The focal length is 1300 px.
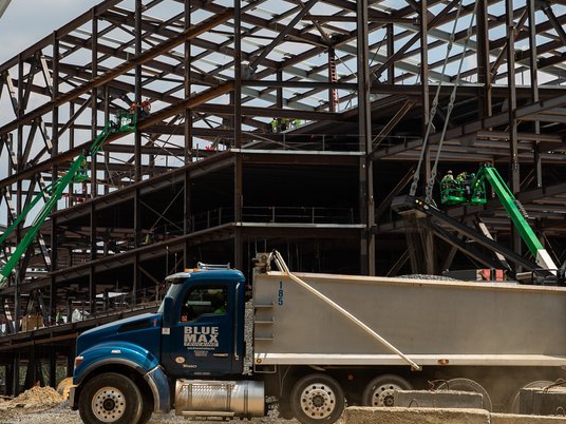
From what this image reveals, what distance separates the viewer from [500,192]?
33372 millimetres

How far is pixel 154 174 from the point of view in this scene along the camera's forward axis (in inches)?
2348

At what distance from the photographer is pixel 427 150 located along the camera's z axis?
3632cm

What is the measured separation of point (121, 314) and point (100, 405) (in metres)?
28.3

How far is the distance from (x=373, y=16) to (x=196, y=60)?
7.63m

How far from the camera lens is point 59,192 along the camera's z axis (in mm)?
55539

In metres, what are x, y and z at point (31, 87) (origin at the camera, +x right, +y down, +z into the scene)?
(-11.59, -5.76, 59.80)

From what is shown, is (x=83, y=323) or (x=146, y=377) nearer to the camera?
(x=146, y=377)

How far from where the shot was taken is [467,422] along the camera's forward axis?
52.3 feet

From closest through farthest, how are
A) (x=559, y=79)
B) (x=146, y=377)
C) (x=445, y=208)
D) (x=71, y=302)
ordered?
(x=146, y=377)
(x=445, y=208)
(x=559, y=79)
(x=71, y=302)

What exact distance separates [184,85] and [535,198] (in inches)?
677

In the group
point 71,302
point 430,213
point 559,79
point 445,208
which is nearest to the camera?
point 430,213

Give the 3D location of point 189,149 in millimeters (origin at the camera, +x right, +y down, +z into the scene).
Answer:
(-3468, -2336, 48302)

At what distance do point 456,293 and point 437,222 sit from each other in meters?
9.82

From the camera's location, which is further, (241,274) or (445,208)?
(445,208)

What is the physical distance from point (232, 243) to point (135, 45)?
879cm

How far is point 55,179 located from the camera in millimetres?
57763

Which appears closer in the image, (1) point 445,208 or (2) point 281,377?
(2) point 281,377

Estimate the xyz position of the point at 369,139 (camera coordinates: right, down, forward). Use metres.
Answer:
(2.96, -2.49, 44.73)

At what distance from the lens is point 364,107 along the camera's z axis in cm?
4486

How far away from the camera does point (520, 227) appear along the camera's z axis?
34.0 metres

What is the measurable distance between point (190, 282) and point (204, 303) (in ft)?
1.44

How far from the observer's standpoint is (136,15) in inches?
2014
